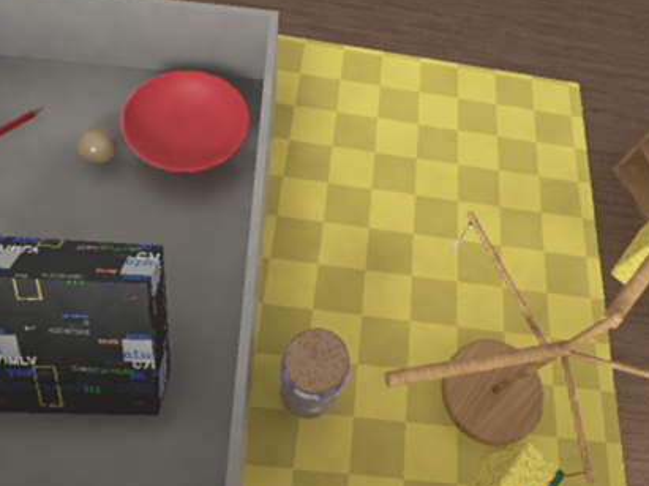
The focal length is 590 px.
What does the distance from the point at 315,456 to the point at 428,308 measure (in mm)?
213

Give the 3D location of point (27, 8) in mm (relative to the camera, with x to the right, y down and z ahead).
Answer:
(-353, -280, 726)

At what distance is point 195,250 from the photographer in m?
0.706

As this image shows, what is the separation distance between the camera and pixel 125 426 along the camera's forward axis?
618 millimetres

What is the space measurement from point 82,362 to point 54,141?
32.8 centimetres

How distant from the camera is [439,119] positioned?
0.824 m

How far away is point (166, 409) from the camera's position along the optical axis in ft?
2.061

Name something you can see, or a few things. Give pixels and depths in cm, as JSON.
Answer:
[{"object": "bowl", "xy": [185, 122], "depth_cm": 77.6}, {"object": "pencil", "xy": [2, 130], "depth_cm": 74.4}, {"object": "box", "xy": [33, 324], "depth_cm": 52.9}]

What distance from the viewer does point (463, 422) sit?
634 mm

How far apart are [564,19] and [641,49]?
32.4cm

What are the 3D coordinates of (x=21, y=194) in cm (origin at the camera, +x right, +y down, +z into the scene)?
(-35.4, -5.7, 71.8)

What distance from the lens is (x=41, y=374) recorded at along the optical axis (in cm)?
56.1

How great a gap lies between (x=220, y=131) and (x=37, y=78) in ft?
0.814

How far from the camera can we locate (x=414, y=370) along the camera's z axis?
1.488 ft

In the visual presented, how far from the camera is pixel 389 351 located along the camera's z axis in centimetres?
67.6
